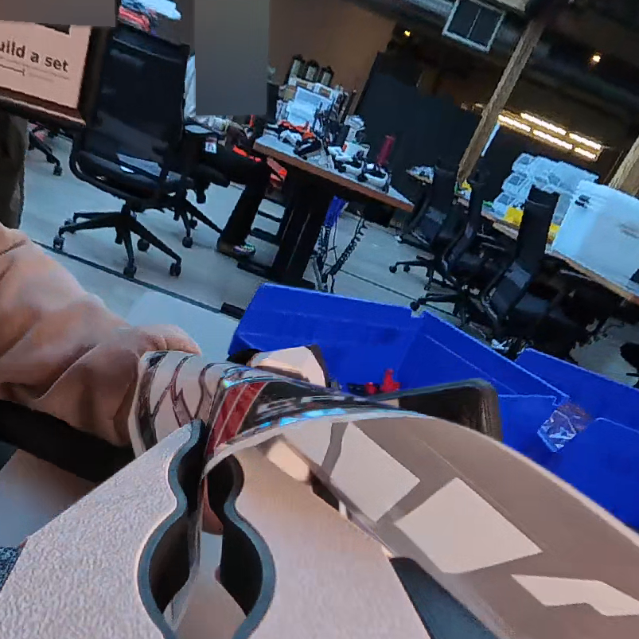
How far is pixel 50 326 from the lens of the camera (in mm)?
421

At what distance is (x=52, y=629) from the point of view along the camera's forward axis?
0.229 ft

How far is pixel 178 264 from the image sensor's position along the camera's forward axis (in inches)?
140.46

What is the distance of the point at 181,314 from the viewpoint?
98.8cm

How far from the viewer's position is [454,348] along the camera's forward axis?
823mm
